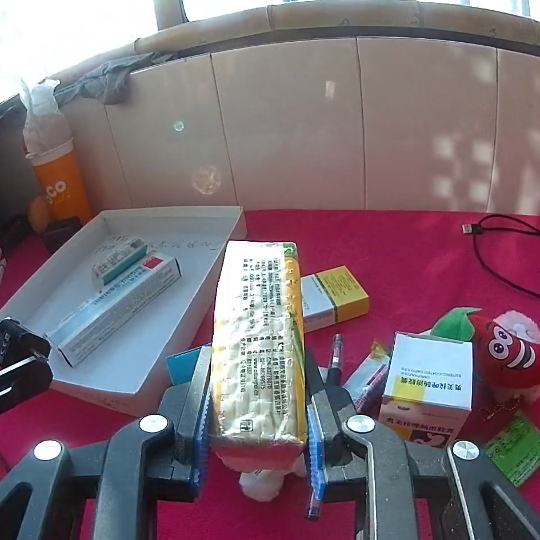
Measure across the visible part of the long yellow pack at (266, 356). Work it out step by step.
Physical span ≈ 2.6 cm
Endpoints: (212, 356), (303, 356)
Span in pixels = 303 - 212 = 91 px
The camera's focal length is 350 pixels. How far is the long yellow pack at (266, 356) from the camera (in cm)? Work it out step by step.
Depth = focal length * physical span / span in pixels = 350 * 2.6 / 91 = 10.0 cm
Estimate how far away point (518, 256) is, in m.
0.351
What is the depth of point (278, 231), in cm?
48.6
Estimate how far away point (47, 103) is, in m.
0.433
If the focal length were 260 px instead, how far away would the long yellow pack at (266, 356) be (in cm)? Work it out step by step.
Depth = focal length * physical span / span in pixels = 260 * 2.6 / 91 = 7.4 cm
